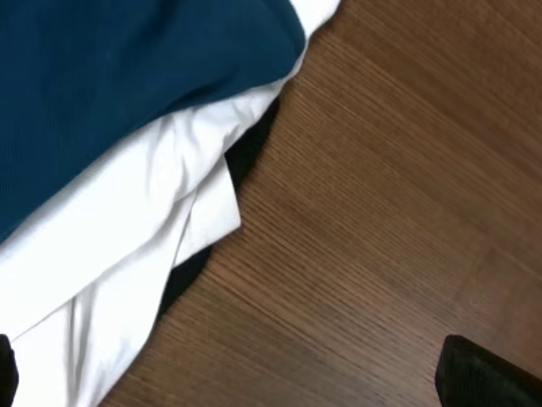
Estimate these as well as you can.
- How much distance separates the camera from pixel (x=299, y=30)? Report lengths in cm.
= 20.0
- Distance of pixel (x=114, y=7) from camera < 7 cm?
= no
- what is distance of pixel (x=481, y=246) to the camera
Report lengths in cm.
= 25.3
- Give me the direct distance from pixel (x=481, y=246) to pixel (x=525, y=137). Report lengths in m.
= 0.068
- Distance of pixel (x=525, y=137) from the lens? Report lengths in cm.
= 26.1
